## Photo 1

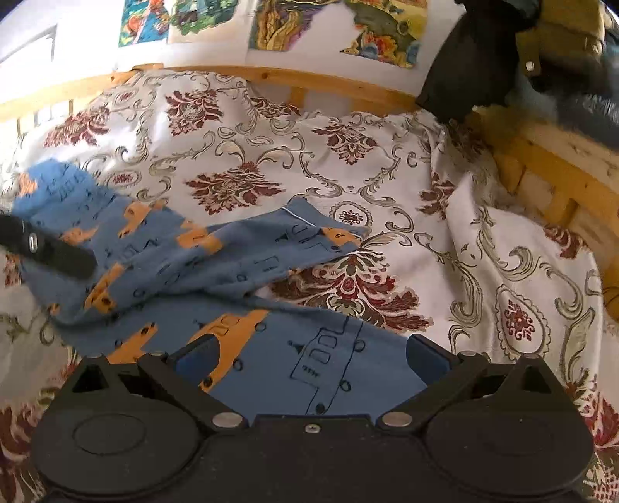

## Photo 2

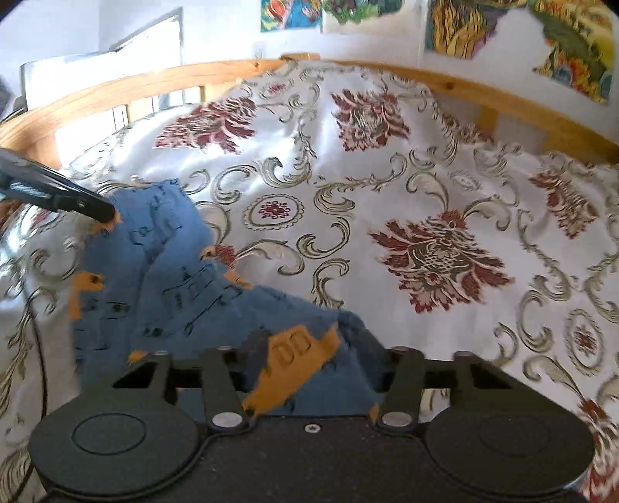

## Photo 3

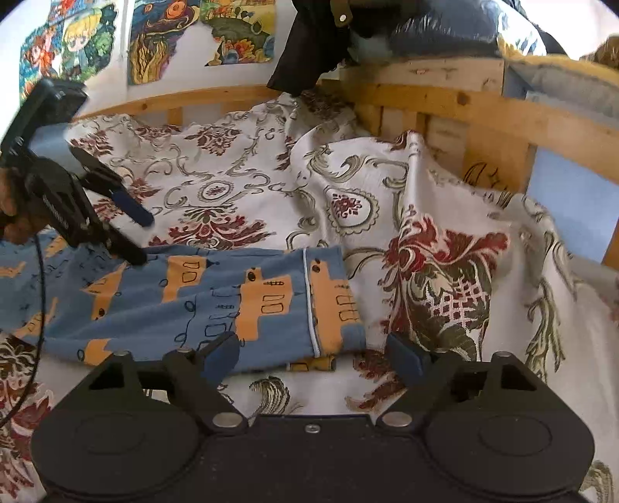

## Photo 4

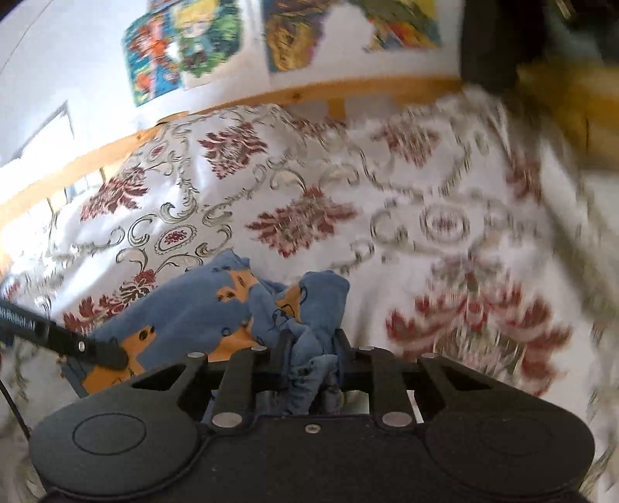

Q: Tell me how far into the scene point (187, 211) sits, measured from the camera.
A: about 49.3 centimetres
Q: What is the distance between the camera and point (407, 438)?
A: about 4.9 centimetres
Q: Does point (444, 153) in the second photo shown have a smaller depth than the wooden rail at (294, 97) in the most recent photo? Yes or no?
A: yes
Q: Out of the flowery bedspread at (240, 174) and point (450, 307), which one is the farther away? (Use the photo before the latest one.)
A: the flowery bedspread at (240, 174)
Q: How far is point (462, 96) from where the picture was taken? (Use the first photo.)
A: about 47.8 centimetres
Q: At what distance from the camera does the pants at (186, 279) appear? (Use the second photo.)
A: about 22.4 centimetres
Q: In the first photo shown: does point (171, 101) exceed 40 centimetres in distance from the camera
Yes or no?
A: yes
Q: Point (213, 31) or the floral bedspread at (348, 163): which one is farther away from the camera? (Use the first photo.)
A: point (213, 31)
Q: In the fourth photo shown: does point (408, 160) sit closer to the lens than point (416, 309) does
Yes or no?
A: no
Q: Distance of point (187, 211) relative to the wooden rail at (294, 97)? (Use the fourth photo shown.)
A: about 48.3 centimetres
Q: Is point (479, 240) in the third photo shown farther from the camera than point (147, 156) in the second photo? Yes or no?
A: no
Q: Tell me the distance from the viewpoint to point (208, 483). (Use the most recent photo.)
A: about 3.6 centimetres
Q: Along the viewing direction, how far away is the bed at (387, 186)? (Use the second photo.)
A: about 40.8 centimetres
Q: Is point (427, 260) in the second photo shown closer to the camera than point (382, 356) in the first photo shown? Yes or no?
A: no
